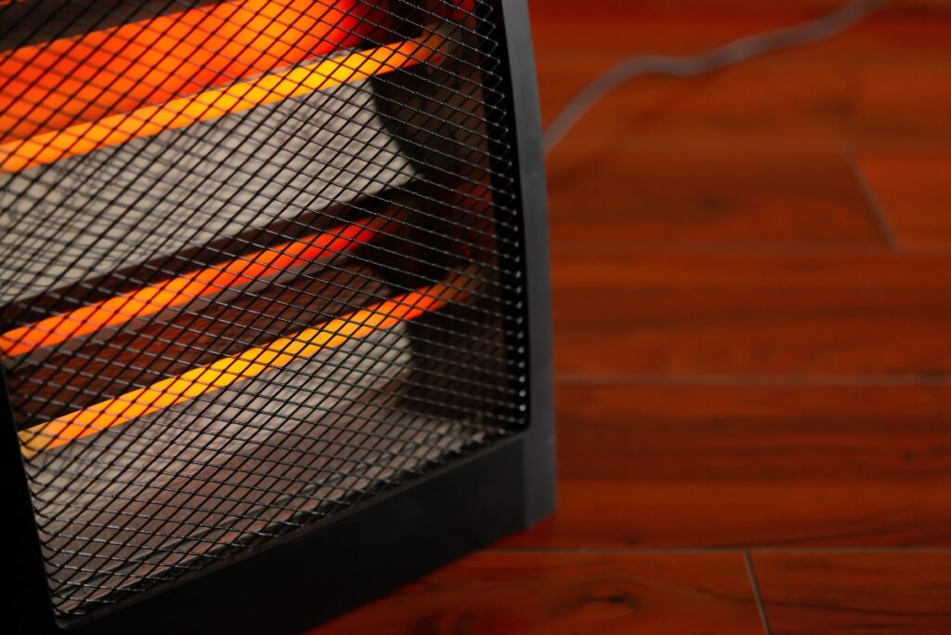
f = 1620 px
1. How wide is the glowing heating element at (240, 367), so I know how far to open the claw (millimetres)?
10 millimetres
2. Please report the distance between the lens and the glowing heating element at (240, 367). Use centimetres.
68.5 centimetres from the camera.
